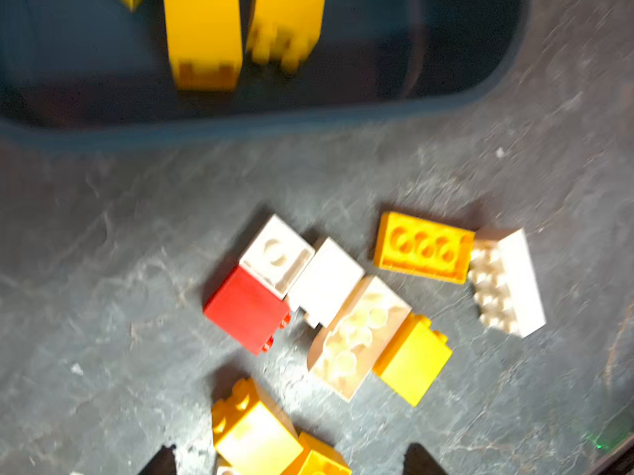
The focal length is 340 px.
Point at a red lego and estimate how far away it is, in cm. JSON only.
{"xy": [249, 313], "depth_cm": 18.7}
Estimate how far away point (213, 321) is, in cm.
18.3
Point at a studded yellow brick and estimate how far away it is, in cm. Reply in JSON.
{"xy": [255, 442], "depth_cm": 17.9}
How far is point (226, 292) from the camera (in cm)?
18.2
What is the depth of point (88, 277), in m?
0.177
